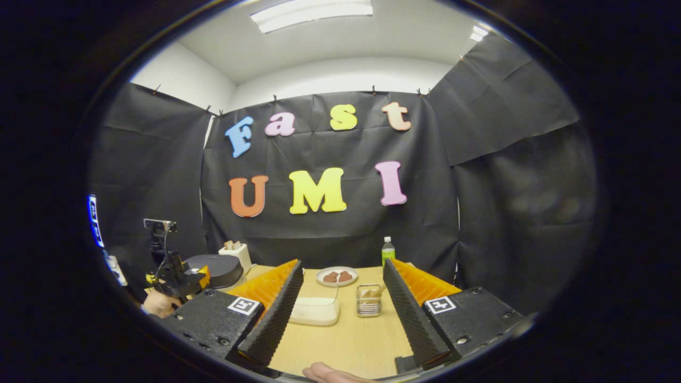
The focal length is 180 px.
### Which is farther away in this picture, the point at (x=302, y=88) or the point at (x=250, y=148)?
the point at (x=302, y=88)

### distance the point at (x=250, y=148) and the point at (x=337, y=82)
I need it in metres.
1.053 meters

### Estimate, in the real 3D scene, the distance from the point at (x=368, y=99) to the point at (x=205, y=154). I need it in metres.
1.390 meters

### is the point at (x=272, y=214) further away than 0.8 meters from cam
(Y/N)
Y

